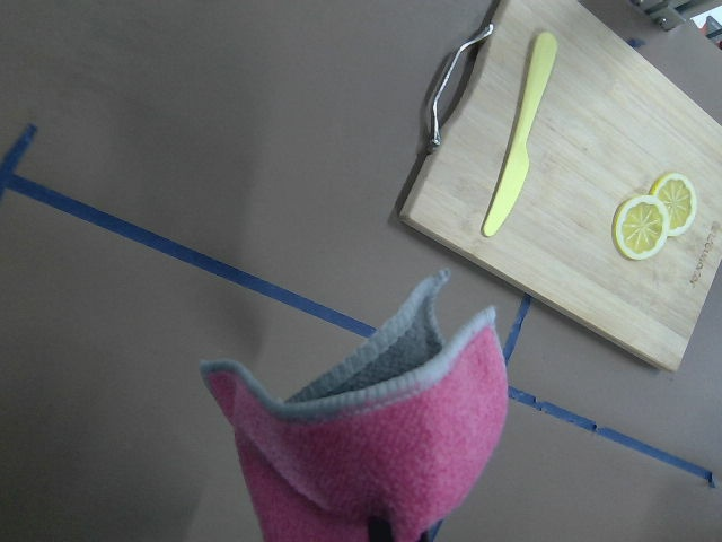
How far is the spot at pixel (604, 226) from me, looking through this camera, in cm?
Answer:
Depth: 47.2 cm.
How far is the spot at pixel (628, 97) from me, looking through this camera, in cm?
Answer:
Depth: 47.2 cm.
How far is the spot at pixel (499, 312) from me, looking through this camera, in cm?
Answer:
Depth: 45.7 cm.
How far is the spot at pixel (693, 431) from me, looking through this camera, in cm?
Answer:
Depth: 54.7 cm.
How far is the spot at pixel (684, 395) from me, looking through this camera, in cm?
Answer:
Depth: 53.9 cm.
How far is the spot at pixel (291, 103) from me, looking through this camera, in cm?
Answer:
Depth: 38.4 cm.
